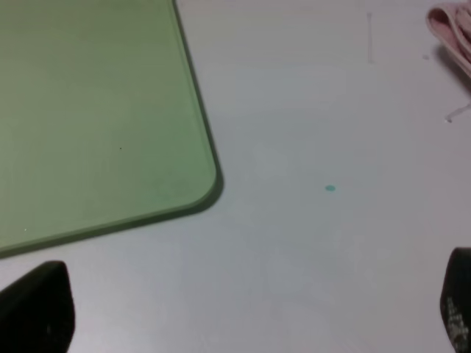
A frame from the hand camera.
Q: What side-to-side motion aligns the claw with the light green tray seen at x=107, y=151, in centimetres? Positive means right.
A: -13.1
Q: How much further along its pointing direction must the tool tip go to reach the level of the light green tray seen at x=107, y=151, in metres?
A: 0.315
